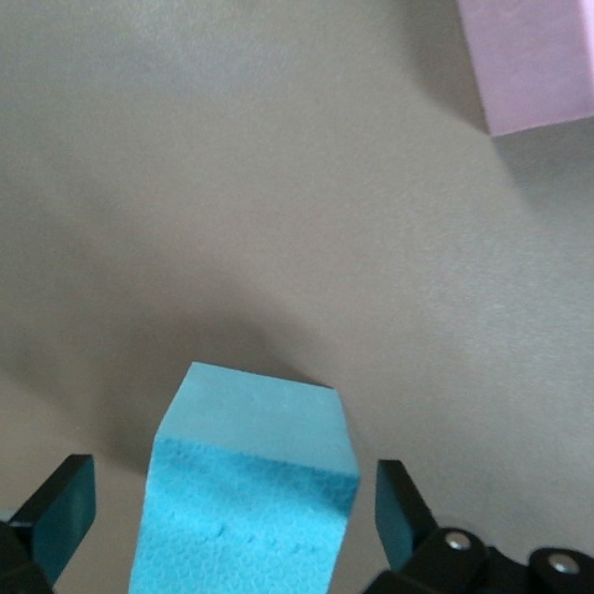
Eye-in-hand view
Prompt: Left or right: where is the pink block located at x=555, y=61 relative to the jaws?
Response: Right, judging by the image.

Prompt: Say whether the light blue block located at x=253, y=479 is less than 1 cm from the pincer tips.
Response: Nope.

